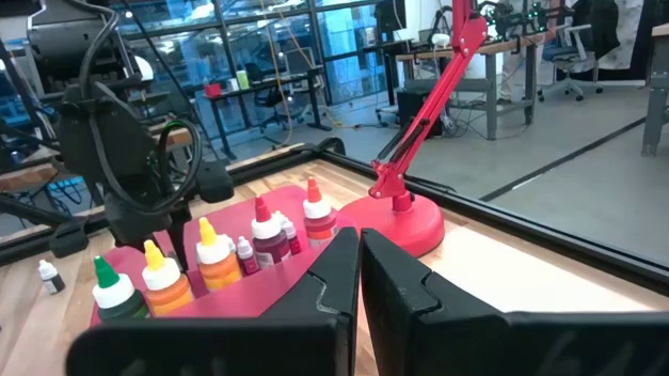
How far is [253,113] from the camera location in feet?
13.69

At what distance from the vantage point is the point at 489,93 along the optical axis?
3074 millimetres

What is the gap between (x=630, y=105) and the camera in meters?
3.26

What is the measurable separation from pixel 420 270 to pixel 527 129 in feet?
11.84

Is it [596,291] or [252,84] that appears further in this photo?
[252,84]

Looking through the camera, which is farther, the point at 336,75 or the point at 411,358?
the point at 336,75

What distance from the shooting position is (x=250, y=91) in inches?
146.72

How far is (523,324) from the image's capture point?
0.118ft

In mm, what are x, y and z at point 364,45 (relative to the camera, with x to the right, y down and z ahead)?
(378, -1801, 4396)

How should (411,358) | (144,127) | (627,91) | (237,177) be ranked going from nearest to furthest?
(411,358), (144,127), (237,177), (627,91)

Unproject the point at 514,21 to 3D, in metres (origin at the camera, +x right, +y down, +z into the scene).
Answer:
(1.518, -1.396, 2.912)

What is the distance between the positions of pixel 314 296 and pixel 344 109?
467.7 centimetres

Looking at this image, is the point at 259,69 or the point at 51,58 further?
the point at 259,69

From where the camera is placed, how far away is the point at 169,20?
360.1cm

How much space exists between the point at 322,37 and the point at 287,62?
56.5 cm

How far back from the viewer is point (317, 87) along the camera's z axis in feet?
14.01

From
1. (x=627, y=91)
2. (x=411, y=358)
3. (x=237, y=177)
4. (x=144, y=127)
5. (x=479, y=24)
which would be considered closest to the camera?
(x=411, y=358)

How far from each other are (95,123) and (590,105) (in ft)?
14.19

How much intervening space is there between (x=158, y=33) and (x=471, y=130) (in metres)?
3.34

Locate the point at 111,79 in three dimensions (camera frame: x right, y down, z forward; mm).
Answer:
(-199, -97, 307)

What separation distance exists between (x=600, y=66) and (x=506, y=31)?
1.76m

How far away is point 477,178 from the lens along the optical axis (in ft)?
7.98

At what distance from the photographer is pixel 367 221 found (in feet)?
1.50
